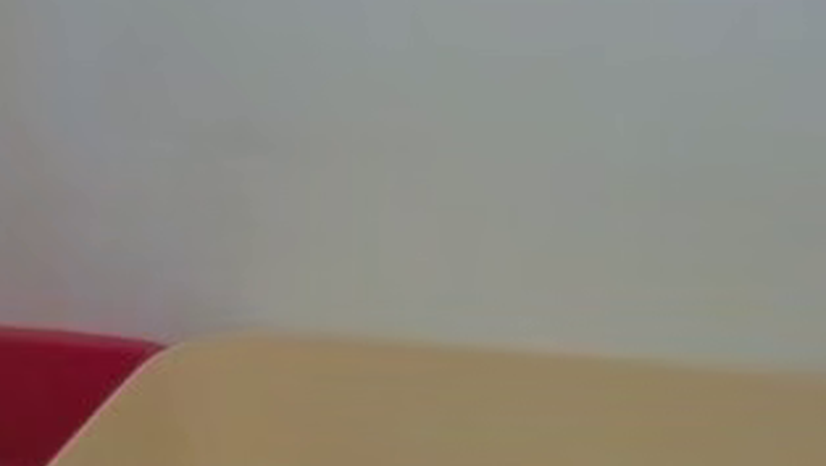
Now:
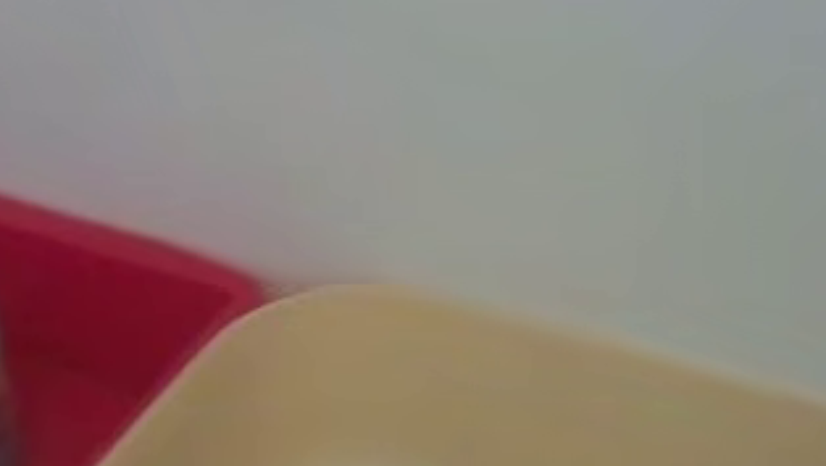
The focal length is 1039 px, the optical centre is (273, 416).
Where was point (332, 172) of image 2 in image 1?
[211, 255]
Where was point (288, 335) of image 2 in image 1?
[193, 374]
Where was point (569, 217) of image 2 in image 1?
[386, 256]
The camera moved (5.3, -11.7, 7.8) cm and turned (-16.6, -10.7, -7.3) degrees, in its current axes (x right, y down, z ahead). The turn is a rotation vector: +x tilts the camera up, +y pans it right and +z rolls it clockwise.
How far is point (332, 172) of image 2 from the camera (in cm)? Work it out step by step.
Same point in image 1: (211, 255)
Lens distortion: small
Without the rotation = (211, 255) rotated by (16.6, 10.7, 7.3) degrees = (454, -75)
Parallax in y = -75 - 172 = -247 px
Pixels from centre = -75 - 416 = -491 px
Depth = (focal length * move down - pixels from centre * move ahead) / parallax = (1039 * (-11.7) - (-491) * 7.8) / (-247) = (-12156.3 - (-3829.8)) / (-247) = -8326.5 / (-247) = 33.7 cm
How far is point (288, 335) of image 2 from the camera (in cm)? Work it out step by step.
Same point in image 1: (193, 374)
Lens distortion: small
Without the rotation = (193, 374) rotated by (16.6, 10.7, 7.3) degrees = (416, 61)
Parallax in y = 61 - 335 = -274 px
Pixels from centre = 61 - 416 = -355 px
Depth = (focal length * move down - pixels from centre * move ahead) / parallax = (1039 * (-11.7) - (-355) * 7.8) / (-274) = (-12156.3 - (-2769)) / (-274) = -9387.3 / (-274) = 34.3 cm
